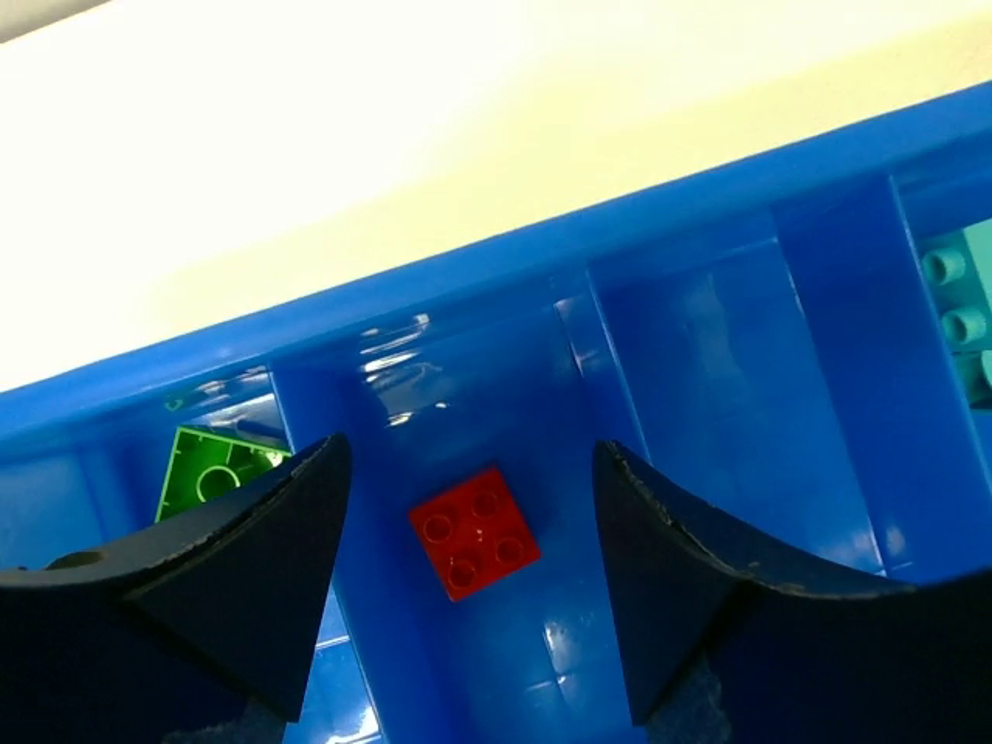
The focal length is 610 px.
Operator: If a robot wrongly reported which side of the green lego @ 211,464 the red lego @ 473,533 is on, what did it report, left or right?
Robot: left
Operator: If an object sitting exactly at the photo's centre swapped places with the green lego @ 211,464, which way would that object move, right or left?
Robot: left
